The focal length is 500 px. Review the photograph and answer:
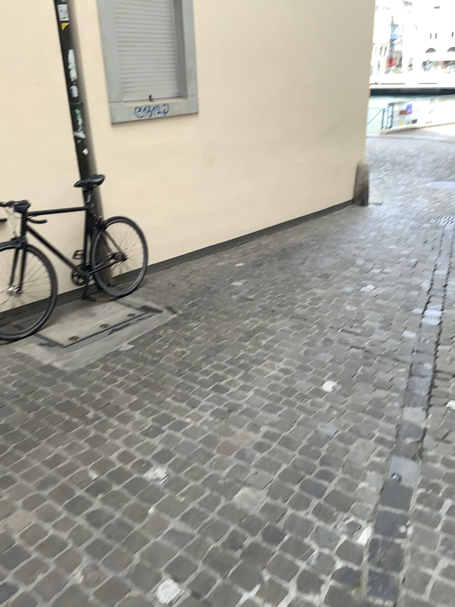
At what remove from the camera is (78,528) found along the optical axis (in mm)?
1891

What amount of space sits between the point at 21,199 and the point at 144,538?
2.65 metres

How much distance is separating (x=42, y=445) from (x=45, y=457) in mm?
98

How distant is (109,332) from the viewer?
368 centimetres

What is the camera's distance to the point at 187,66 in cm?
472

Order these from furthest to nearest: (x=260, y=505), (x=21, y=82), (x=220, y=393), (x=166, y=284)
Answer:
1. (x=166, y=284)
2. (x=21, y=82)
3. (x=220, y=393)
4. (x=260, y=505)

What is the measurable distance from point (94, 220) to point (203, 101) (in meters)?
1.82

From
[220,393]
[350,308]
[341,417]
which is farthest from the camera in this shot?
[350,308]

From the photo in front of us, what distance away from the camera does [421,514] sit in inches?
77.8

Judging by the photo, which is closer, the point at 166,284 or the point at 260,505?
the point at 260,505

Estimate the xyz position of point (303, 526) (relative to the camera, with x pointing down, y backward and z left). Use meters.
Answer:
(0.87, -1.91, -0.29)

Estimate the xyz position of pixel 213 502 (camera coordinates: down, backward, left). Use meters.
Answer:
(0.83, -2.02, 0.05)

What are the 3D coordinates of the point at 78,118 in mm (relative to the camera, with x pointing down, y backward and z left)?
(-1376, -3883, 1145)

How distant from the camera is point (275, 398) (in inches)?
110

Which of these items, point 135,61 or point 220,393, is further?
point 135,61

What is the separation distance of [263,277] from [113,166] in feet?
5.52

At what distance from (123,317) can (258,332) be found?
1075 millimetres

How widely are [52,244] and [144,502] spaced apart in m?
2.53

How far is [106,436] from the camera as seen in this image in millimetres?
2447

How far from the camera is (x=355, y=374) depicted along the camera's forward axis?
306 centimetres

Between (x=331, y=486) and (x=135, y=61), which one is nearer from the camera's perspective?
(x=331, y=486)

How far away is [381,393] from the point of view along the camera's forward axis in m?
2.85

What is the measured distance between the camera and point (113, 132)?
13.7 feet
